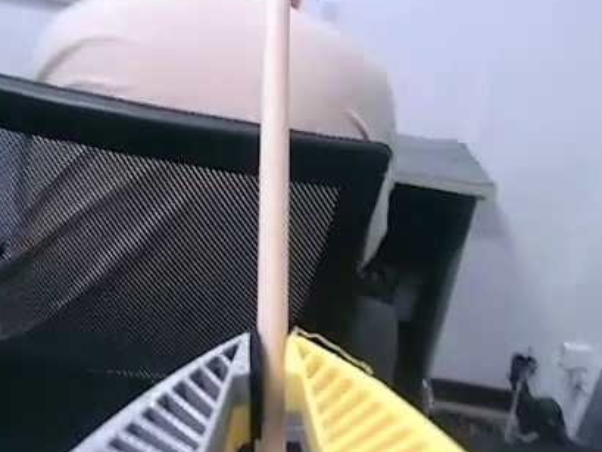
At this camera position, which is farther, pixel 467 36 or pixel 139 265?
pixel 467 36

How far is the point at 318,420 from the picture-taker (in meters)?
0.106

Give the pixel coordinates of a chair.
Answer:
[142,178]

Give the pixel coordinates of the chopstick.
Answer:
[274,105]

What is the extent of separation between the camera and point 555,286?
178.9 centimetres

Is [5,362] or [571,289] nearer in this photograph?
[5,362]

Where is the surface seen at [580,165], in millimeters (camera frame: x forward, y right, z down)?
(1692, 703, -152)

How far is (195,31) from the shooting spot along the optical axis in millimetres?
637

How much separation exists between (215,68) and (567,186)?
132.3 centimetres

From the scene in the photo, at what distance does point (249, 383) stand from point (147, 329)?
0.528m

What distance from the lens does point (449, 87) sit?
66.78 inches

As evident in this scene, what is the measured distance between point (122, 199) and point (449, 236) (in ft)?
3.698

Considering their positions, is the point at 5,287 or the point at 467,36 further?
the point at 467,36

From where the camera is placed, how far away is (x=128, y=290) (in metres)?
0.604

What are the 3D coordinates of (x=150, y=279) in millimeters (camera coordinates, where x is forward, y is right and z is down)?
(596, -134, 47)

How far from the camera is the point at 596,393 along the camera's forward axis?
162.2 cm

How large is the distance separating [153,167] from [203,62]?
5.28 inches

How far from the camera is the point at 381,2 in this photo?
1672 millimetres

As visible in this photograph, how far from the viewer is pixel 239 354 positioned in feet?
0.402
